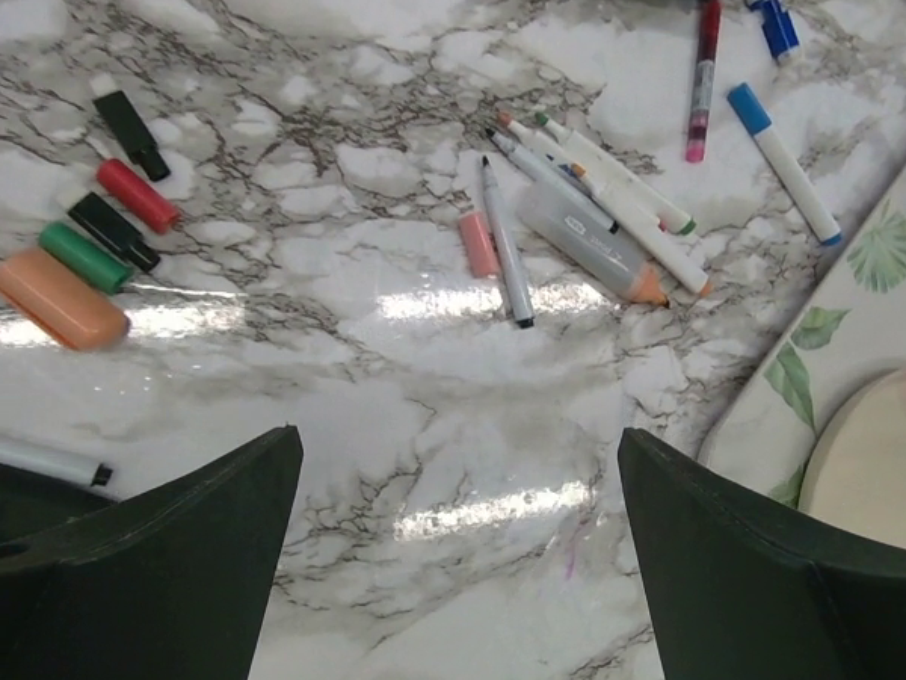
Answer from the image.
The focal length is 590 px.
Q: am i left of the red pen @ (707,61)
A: Yes.
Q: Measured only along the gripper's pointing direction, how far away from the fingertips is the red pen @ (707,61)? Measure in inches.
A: The approach depth from the fingertips to the red pen @ (707,61) is about 10.9 in.
